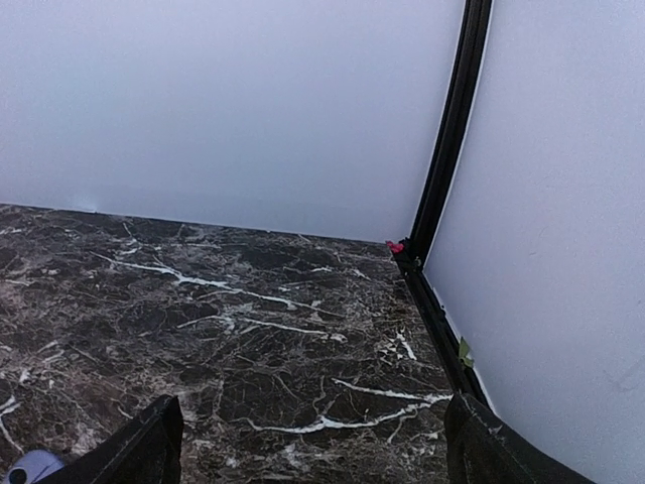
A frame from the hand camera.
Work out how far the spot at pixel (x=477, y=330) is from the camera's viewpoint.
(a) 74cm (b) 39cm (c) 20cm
b

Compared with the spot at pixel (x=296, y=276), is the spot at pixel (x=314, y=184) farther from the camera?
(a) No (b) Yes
b

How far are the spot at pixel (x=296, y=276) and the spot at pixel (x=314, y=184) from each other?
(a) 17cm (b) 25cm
a

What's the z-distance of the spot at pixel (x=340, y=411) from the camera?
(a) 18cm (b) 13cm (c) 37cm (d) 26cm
d

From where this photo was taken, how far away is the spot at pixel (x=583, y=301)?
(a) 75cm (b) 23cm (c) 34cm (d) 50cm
b

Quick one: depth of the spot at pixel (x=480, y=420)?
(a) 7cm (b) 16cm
a

